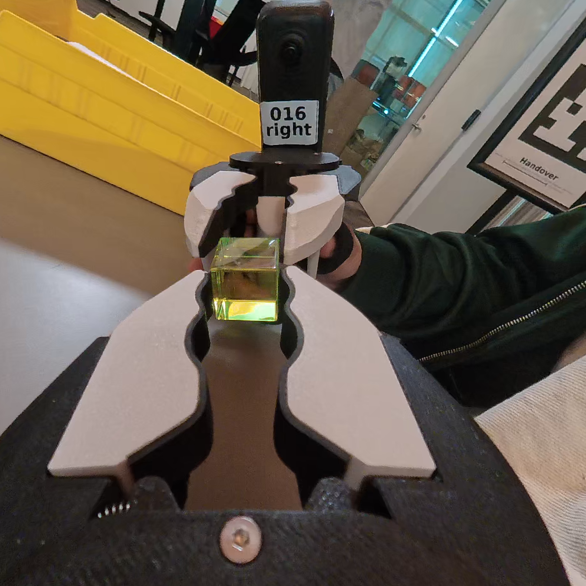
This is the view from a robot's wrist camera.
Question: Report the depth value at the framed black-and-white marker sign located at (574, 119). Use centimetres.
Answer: about 80.6 centimetres

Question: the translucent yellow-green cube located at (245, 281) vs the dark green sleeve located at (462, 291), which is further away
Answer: the dark green sleeve

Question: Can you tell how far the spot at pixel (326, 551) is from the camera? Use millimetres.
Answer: about 49 millimetres

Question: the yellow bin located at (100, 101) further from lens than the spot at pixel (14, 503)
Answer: yes

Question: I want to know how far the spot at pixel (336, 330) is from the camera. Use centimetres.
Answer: about 9.8 centimetres

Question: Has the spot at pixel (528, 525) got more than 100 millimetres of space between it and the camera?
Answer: no

